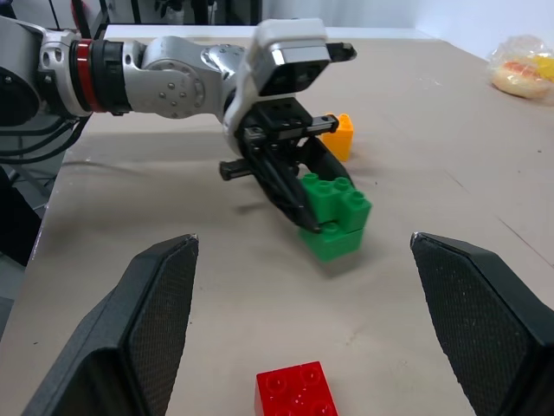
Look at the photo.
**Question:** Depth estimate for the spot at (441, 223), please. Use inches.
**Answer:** 11.7 inches

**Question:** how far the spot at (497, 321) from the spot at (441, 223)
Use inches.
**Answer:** 10.0 inches

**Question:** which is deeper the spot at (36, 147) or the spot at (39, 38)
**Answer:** the spot at (36, 147)

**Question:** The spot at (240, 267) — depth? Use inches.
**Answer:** 9.6 inches

